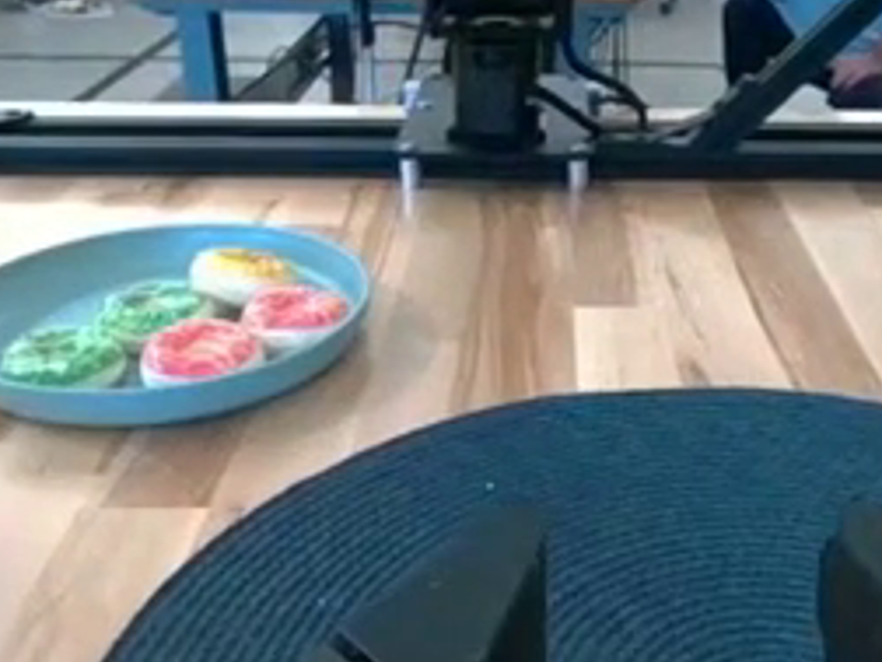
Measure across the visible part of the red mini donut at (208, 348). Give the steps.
Actual size ≈ 4.9 cm
Opposite edges: (141, 352), (260, 352)
Size in the image = 260 - 141 = 119 px
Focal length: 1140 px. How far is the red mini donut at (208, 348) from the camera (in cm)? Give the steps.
Distance from the camera = focal length · actual size / size in the image = 1140 · 4.9 / 119 = 46.9 cm
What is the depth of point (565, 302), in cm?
57.2
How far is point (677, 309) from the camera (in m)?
0.566
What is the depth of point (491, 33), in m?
0.709
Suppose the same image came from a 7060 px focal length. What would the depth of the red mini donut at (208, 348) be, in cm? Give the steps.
Distance from the camera = focal length · actual size / size in the image = 7060 · 4.9 / 119 = 290.7 cm
